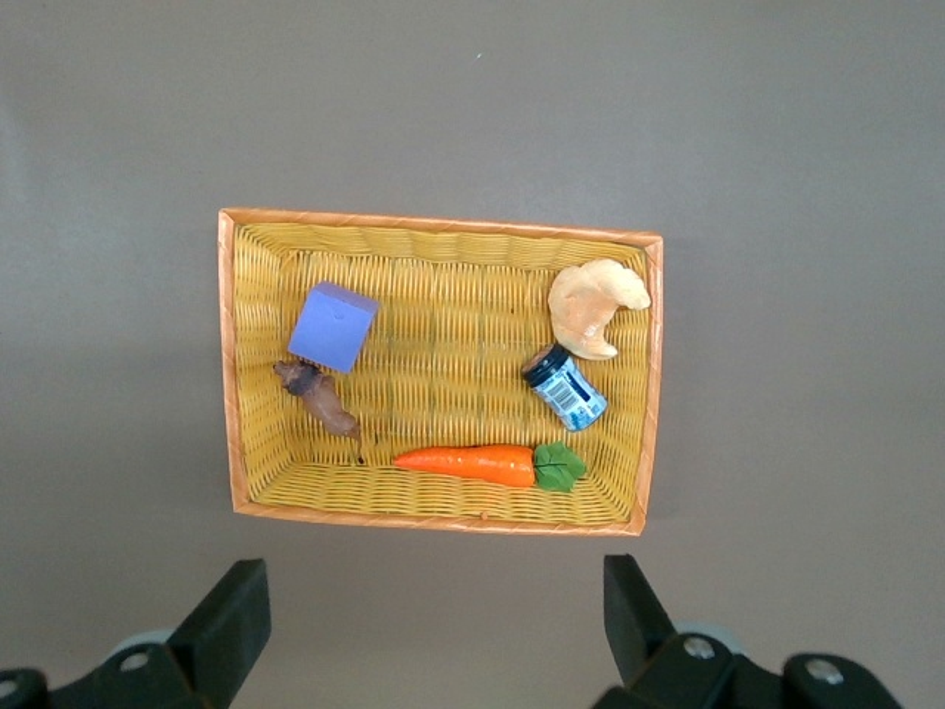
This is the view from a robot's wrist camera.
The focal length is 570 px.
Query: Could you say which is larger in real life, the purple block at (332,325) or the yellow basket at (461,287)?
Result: yellow basket
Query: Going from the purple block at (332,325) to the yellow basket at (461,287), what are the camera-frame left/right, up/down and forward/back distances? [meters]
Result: right 0.113 / up 0.041 / forward 0.057
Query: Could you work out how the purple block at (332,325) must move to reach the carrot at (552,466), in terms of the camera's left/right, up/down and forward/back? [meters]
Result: right 0.203 / down 0.134 / forward 0.049
